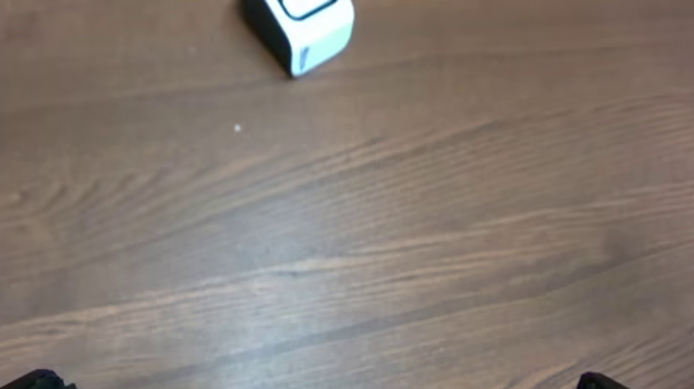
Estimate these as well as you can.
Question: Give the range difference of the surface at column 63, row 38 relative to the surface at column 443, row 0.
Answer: -16.0 cm.

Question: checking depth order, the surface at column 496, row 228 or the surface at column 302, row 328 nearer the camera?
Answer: The surface at column 302, row 328.

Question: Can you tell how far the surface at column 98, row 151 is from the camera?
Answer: 47.4 cm.

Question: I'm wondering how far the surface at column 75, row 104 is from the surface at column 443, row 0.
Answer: 46.8 cm.

